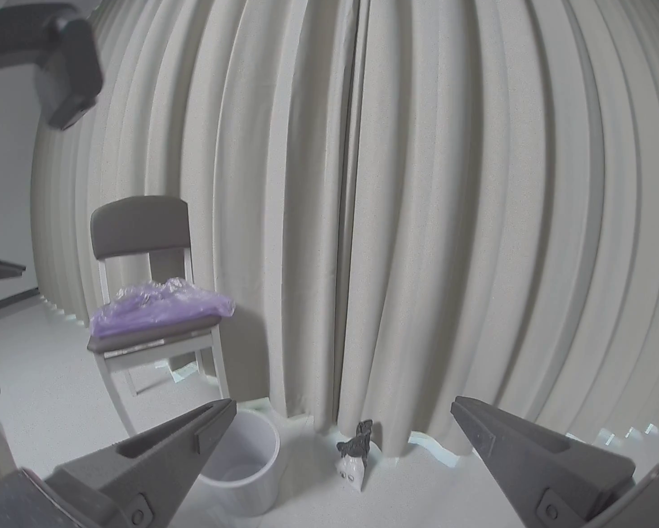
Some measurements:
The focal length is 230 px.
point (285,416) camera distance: 75.1 cm
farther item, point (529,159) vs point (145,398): point (145,398)
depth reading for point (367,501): 45.2 cm
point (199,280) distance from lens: 83.9 cm
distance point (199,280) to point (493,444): 96.6 cm
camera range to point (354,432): 65.9 cm
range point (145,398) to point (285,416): 63.4 cm
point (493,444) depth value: 5.3 cm
